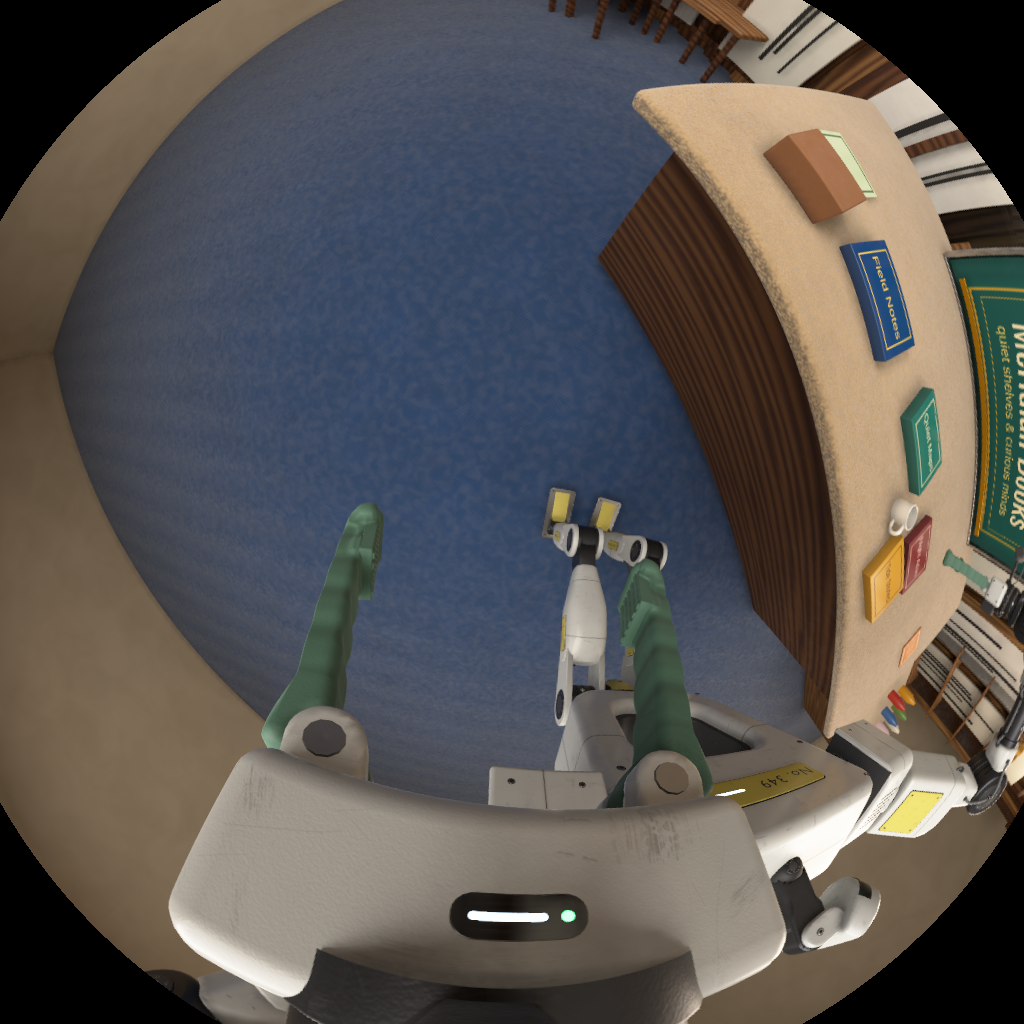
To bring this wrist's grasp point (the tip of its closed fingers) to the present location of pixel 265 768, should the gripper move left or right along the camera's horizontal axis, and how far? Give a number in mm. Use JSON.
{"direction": "left", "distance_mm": 37}

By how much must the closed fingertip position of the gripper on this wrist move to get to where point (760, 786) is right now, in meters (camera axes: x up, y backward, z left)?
(-0.301, -0.081, -0.297)

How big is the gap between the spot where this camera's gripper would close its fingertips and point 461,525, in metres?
1.365

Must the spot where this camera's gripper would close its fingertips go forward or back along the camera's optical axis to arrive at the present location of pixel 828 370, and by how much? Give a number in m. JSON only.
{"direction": "forward", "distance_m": 0.244}

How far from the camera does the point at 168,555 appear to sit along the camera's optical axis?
1633 mm

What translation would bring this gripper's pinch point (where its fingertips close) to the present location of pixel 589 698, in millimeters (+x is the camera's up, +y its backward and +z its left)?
(-318, -404, -145)

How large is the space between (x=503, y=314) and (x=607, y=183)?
2.562 feet

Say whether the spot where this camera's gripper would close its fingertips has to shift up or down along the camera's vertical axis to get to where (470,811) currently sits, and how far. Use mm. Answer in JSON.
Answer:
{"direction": "down", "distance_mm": 23}

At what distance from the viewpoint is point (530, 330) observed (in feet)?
4.070

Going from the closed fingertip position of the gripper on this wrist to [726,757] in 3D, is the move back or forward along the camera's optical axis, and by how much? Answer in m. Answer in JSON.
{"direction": "forward", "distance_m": 0.170}

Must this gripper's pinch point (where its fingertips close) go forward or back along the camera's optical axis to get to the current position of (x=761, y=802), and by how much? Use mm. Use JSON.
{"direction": "forward", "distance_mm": 51}

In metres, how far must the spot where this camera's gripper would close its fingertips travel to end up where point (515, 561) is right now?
1.419

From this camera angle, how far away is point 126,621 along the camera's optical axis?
144.0 centimetres

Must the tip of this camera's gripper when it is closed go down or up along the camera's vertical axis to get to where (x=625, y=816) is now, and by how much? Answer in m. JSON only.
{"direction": "down", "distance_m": 0.029}

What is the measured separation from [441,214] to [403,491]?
1199 millimetres

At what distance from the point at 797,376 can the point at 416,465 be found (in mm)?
1347

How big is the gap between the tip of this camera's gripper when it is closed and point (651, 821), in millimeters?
139

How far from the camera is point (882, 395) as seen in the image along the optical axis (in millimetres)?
420

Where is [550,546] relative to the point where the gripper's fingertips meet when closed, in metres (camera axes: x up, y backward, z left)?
(-0.128, -1.378, -0.172)

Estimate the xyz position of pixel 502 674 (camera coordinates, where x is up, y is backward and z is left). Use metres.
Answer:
(-0.903, -1.833, 0.053)
